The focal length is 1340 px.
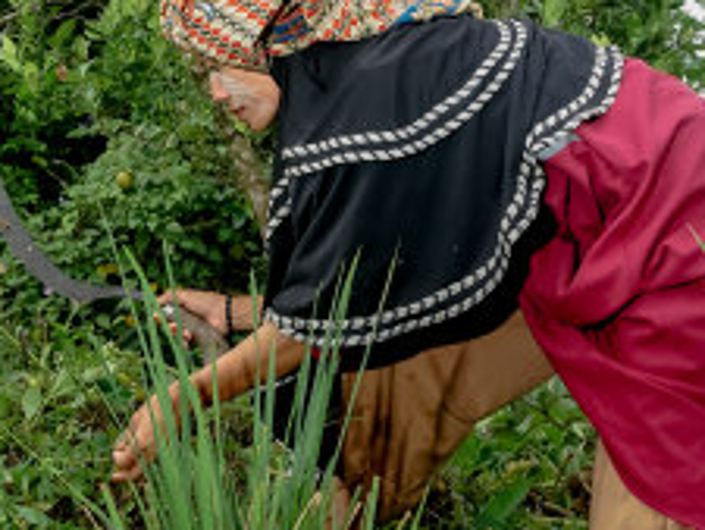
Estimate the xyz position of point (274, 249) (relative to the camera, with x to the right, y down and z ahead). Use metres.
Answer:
(-0.13, -0.03, 2.30)

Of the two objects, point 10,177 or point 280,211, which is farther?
point 10,177

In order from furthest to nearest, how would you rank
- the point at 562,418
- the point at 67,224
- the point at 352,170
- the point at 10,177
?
the point at 10,177
the point at 67,224
the point at 562,418
the point at 352,170

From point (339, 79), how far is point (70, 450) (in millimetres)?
1064

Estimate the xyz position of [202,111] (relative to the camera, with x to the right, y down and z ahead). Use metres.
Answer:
(-0.41, -0.42, 3.60)

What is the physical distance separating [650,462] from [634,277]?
0.28 meters

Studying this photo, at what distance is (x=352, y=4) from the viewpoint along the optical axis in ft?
7.37

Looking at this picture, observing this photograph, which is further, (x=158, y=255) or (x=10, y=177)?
(x=10, y=177)

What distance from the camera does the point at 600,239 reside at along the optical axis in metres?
2.14

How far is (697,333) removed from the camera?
207 centimetres

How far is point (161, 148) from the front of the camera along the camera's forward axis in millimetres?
4846

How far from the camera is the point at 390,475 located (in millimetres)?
2693

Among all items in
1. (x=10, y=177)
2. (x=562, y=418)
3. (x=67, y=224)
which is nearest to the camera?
(x=562, y=418)

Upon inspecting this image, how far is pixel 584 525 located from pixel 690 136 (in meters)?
1.06

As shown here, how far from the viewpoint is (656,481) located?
2112 millimetres

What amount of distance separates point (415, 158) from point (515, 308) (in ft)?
1.78

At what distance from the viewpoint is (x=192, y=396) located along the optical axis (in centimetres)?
153

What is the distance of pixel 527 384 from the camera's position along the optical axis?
2715 mm

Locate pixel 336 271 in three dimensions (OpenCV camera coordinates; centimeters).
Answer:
(-3, 1, 209)

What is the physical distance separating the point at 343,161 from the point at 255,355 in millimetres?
352

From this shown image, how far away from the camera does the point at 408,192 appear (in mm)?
2123

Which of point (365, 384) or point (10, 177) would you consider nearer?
point (365, 384)

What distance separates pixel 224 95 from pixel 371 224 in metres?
0.43
